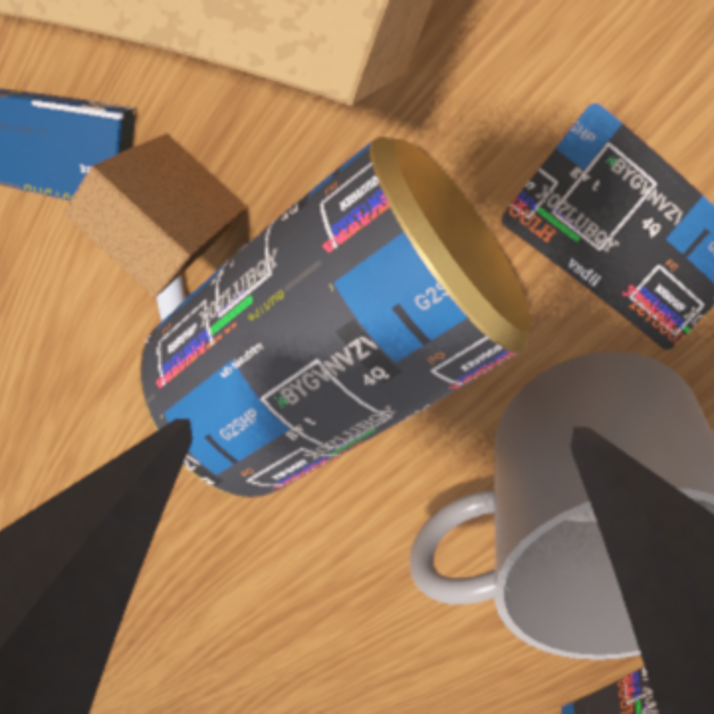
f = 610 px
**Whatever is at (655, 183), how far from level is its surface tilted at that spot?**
0°

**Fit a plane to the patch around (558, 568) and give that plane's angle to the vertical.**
0°

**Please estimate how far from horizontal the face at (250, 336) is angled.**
32°

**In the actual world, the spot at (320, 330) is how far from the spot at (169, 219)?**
2.5 inches

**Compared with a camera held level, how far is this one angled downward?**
58°

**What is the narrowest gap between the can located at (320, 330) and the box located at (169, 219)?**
0.3 inches

